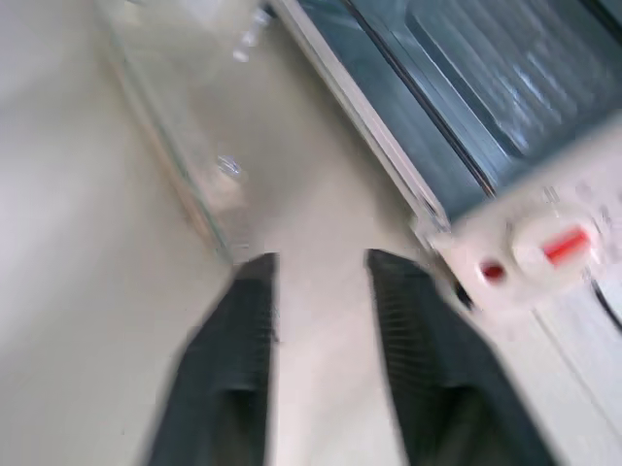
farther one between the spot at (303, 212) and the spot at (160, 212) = The spot at (303, 212)
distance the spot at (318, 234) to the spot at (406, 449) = 7 inches
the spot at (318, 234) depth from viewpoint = 9 inches
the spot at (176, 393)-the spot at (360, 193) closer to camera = The spot at (176, 393)
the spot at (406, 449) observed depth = 3 inches
